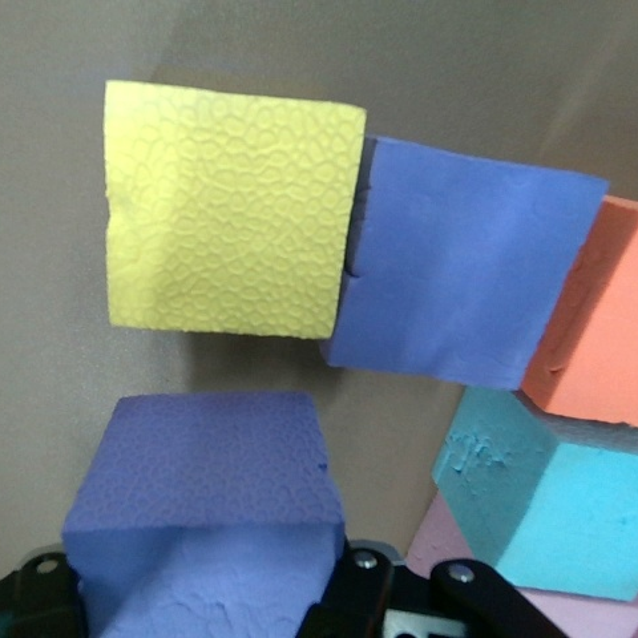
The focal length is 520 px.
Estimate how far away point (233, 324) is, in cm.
13.2
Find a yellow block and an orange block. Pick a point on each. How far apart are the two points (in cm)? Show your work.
Yellow block: at (229, 219), depth ≈ 12.2 cm
Orange block: at (606, 319), depth ≈ 13.9 cm
Difference across the image ≈ 10.5 cm
Depth difference = 13.9 - 12.2 = 1.7 cm
Straight-line distance = √(difference across the image² + depth difference²) = √(10.5² + 1.7²) = 10.6 cm
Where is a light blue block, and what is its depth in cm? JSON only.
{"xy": [549, 499], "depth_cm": 16.4}
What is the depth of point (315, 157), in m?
0.116
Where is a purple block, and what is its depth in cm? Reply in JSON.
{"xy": [202, 505], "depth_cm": 11.6}
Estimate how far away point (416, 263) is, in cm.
13.1
